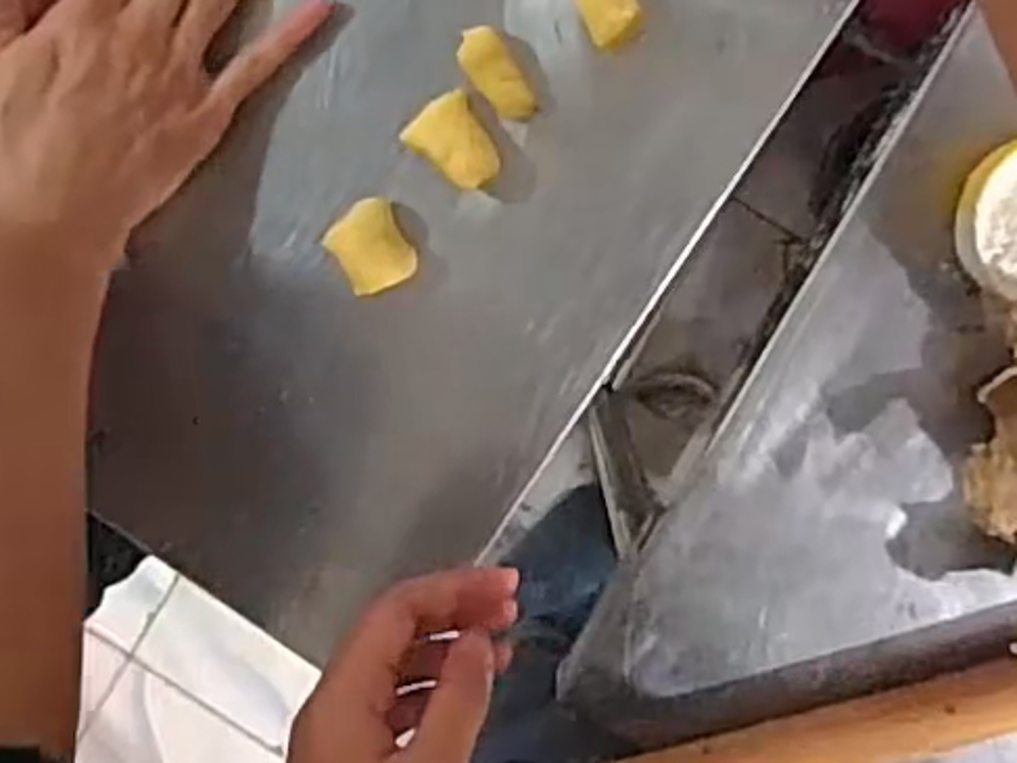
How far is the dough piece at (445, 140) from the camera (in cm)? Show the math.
Opposite edges: (422, 108), (500, 173)
True size ≈ 4.4 cm
Apparent size = √((500 − 422)² + (173 − 108)²) = 102 px
Focal length ≈ 1180 px
Depth = focal length × true size / apparent size = 1180 × 4.4 / 102 = 50.9 cm
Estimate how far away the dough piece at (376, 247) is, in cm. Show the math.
Opposite edges: (347, 209), (399, 287)
True size ≈ 4.0 cm
Apparent size = √((399 − 347)² + (287 − 209)²) = 94 px
Depth = focal length × true size / apparent size = 1180 × 4.0 / 94 = 50.2 cm
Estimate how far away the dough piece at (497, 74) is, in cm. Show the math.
Opposite edges: (470, 28), (521, 122)
True size ≈ 4.6 cm
Apparent size = √((521 − 470)² + (122 − 28)²) = 107 px
Depth = focal length × true size / apparent size = 1180 × 4.6 / 107 = 50.7 cm
